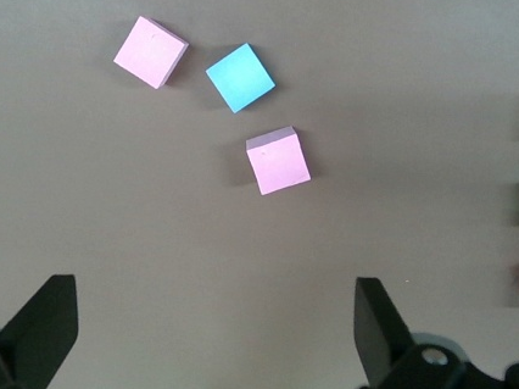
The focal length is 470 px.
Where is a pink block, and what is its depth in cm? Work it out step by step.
Position in the image: (150, 53)
Edge pixels: (128, 38), (175, 67)
Apparent span = √((175 − 128)² + (67 − 38)²) = 55 px
Actual span ≈ 6.3 cm
Distance = focal length × actual span / apparent span = 470 × 6.3 / 55 = 53.8 cm
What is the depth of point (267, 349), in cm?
68.0
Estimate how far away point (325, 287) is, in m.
0.664
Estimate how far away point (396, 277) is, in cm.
66.3
